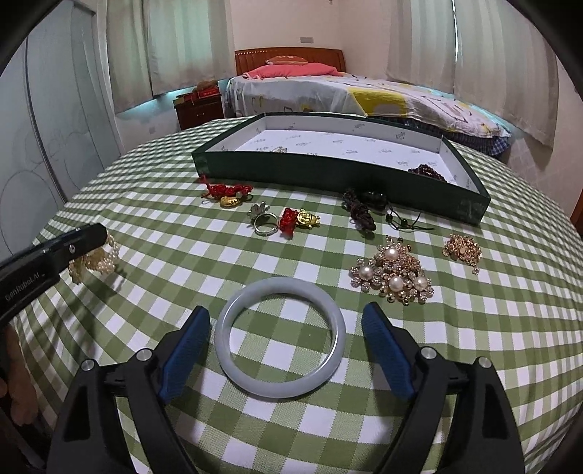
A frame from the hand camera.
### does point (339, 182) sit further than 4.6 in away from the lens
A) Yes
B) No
A

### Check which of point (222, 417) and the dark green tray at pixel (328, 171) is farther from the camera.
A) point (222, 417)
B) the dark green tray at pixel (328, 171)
B

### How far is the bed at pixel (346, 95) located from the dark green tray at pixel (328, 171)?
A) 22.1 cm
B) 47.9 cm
B

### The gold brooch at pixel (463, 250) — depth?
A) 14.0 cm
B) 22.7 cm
A

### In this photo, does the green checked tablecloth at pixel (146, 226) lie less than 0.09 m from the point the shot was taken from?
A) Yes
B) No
B

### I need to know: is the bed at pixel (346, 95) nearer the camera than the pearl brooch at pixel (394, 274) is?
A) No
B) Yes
A

